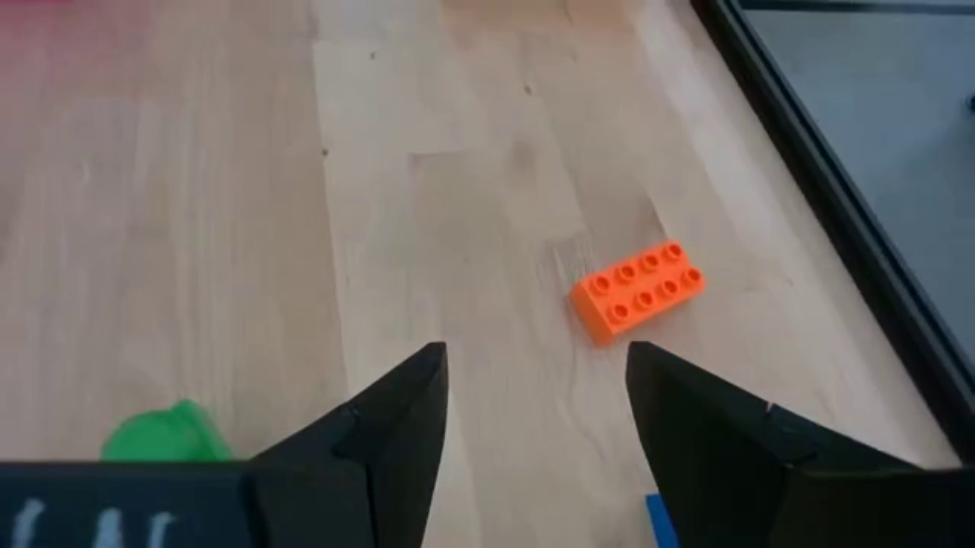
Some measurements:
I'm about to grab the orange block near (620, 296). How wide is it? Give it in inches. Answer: 1.2 in.
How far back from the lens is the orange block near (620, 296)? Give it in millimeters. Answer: 239 mm.
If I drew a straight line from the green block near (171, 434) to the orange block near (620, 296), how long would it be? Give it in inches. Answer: 7.6 in.
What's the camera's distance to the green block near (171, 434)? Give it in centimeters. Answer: 16.8 cm.
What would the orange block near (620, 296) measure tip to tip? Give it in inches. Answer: 2.5 in.
